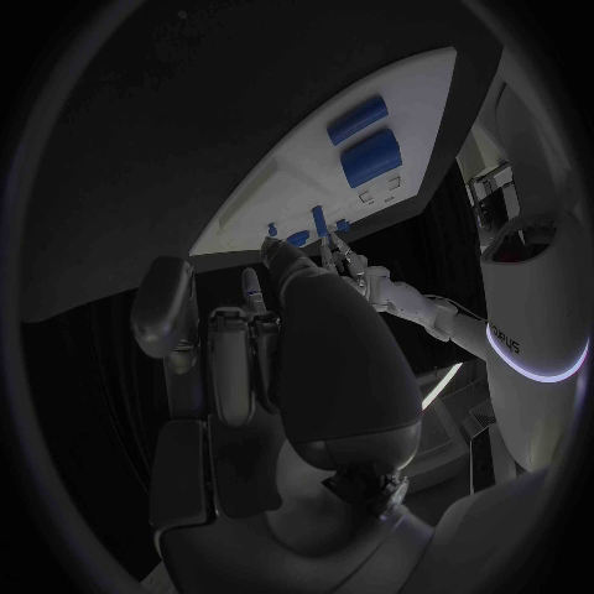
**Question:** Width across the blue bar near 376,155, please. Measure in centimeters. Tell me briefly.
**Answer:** Somewhere near 3.1 cm.

